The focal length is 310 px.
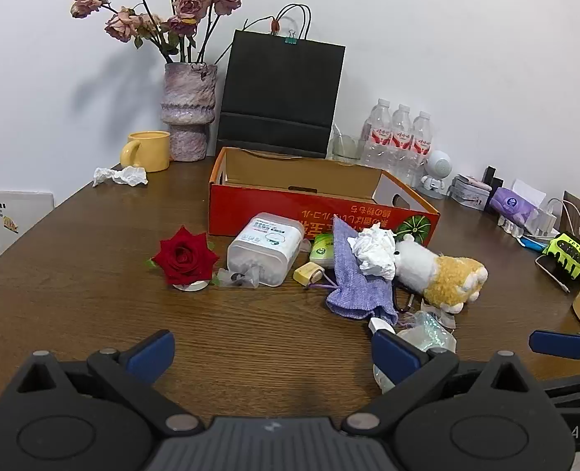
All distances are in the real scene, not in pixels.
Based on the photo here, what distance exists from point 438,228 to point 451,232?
33 millimetres

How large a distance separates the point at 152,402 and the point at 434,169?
889 mm

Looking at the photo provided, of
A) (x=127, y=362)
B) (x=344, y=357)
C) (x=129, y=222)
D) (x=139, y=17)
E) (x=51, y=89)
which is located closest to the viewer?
(x=127, y=362)

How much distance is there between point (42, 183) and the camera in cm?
79.0

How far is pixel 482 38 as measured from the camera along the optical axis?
67.0 cm

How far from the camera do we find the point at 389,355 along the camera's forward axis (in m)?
0.12

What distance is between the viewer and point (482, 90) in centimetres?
75.0

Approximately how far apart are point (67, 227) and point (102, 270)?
139 mm

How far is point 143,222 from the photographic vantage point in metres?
0.41

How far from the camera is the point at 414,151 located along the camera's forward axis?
78.6 centimetres

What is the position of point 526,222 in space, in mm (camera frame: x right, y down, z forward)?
(627, -48, 642)

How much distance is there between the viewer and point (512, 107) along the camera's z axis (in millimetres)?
770

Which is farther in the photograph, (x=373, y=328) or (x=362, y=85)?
(x=362, y=85)

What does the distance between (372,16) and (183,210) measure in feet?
2.31

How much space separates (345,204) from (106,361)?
1.167ft

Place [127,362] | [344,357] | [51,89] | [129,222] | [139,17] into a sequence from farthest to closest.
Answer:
[51,89], [139,17], [129,222], [344,357], [127,362]

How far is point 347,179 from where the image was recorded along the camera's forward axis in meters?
0.63

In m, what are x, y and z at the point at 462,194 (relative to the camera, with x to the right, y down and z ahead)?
(0.522, -0.130, 0.831)

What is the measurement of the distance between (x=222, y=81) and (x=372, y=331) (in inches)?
27.64

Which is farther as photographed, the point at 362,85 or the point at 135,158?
the point at 362,85

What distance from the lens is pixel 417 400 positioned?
6.5cm

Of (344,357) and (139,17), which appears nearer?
(344,357)

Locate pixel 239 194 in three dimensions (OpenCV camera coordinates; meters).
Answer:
(-0.062, -0.051, 0.376)
